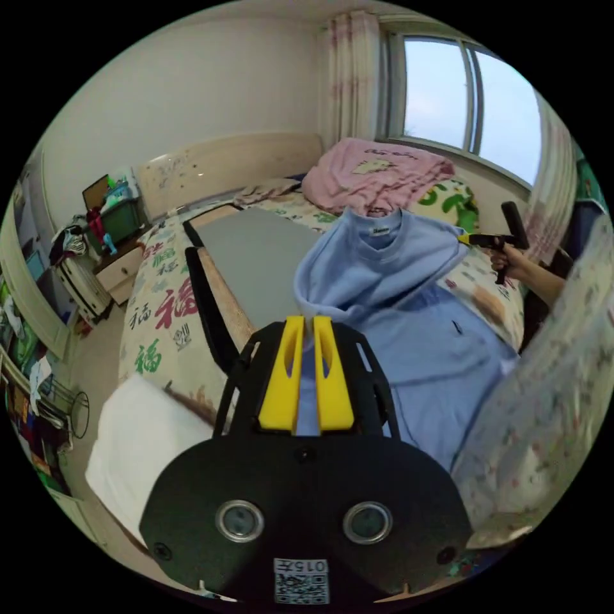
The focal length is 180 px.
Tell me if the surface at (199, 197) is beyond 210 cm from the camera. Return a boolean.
False
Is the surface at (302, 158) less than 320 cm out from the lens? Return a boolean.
True
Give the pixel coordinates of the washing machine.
Not in view.
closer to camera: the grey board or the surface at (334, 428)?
The surface at (334, 428).
